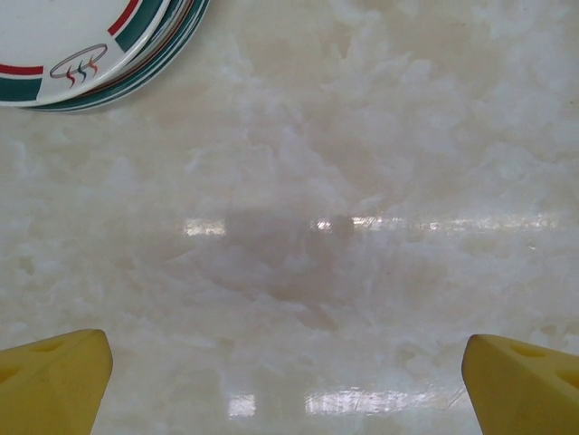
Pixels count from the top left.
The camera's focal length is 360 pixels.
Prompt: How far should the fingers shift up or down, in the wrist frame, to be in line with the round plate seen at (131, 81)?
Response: 55 mm up

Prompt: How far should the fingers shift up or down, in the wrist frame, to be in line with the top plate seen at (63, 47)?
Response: 72 mm up

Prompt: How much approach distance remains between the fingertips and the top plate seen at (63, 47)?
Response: 152 mm

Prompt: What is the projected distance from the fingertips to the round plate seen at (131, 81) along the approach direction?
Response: 146 mm

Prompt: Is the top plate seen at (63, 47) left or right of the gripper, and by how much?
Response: 127 mm left

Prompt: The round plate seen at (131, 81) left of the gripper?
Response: yep

